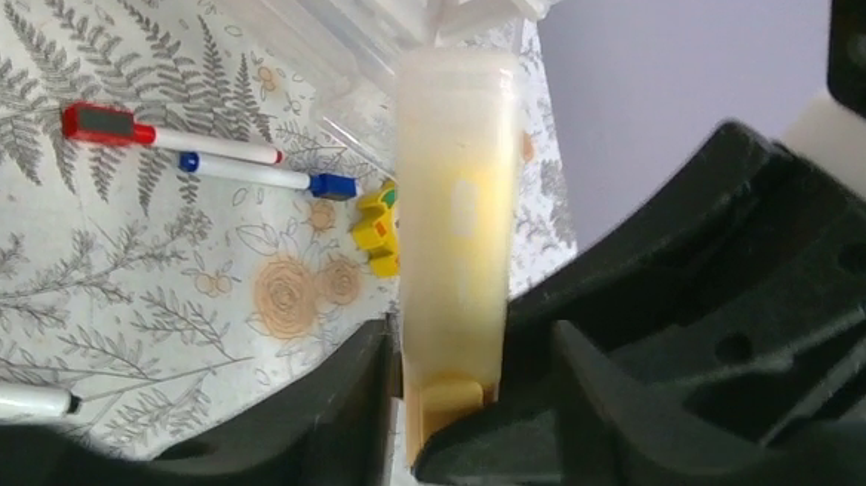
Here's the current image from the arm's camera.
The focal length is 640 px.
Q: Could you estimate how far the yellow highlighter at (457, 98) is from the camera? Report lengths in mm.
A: The camera is 111 mm from the yellow highlighter at (457, 98).
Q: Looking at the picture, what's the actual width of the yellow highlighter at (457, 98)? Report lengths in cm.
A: Somewhere near 2.2 cm.
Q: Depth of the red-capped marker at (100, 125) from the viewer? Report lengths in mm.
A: Roughly 258 mm from the viewpoint.
